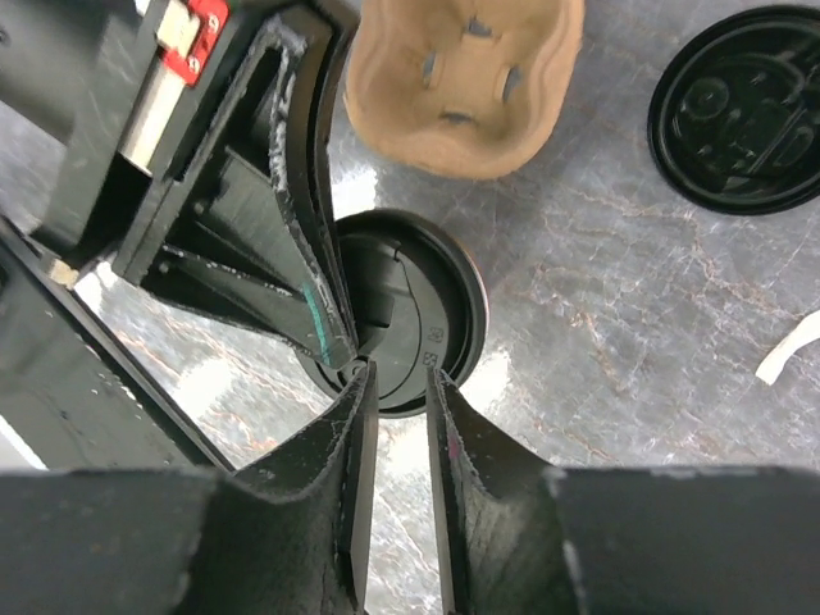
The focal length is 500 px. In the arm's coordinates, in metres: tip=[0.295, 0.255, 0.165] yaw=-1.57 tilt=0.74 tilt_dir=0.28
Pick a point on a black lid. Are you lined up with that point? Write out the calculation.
Black lid: at (736, 101)
Where the gripper would land if lowered straight down: (430, 345)
Gap right in the image: about 0.129 m
Gap up in the image: about 0.104 m
Image right, in the arm's axes = (cos(yaw), sin(yaw)) = (cos(-1.57), sin(-1.57)) = (0.001, -1.000)
Image up, in the arm's axes = (-sin(yaw), cos(yaw)) = (1.000, 0.001)
Move = gap right * image right + gap up * image up = 0.129 * (0.001, -1.000) + 0.104 * (1.000, 0.001) = (0.104, -0.129) m
Target = tip + move = (0.295, 0.255) + (0.104, -0.129) = (0.399, 0.126) m
Length of the move = sqrt(0.104^2 + (-0.129)^2) = 0.166 m
Lined up (within 0.02 m)? 0.166 >= 0.02, so no
